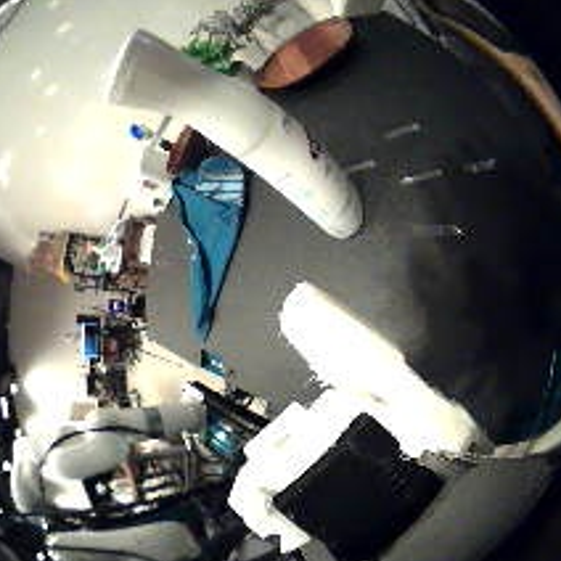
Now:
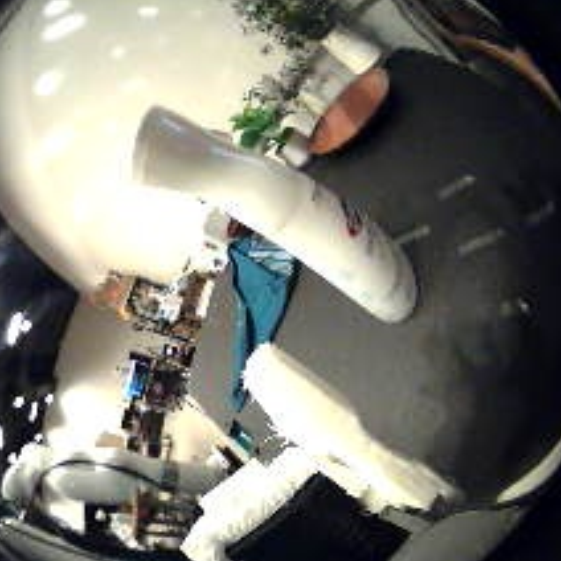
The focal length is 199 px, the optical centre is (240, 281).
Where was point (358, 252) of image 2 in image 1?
[318, 174]
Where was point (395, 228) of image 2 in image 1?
[345, 160]
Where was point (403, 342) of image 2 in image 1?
[352, 256]
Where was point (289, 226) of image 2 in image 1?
[262, 146]
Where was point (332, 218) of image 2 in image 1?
[299, 141]
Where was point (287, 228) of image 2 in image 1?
[259, 149]
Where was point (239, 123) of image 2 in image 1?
[187, 54]
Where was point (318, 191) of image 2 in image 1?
[287, 117]
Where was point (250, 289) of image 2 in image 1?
[200, 223]
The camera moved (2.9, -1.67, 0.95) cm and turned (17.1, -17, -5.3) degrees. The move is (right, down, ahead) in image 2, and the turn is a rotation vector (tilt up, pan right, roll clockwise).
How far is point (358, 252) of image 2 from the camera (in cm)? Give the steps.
Match in image 1: (318, 174)
Lens distortion: too large to triangulate
Estimated depth ≈ 12.7 cm
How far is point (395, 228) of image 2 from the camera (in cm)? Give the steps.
Match in image 1: (345, 160)
Lens distortion: too large to triangulate
Estimated depth ≈ 20.1 cm
